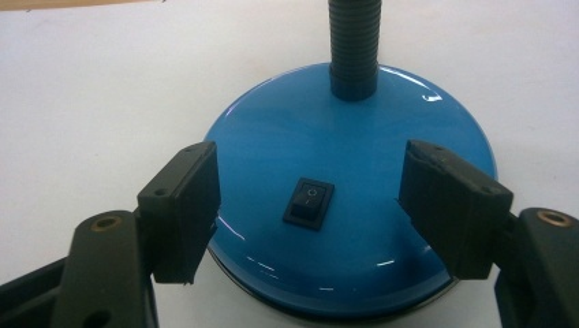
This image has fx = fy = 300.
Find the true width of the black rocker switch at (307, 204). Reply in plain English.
It's about 1.4 cm across.

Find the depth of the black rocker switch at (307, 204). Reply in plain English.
It's roughly 11.7 cm from the lens.

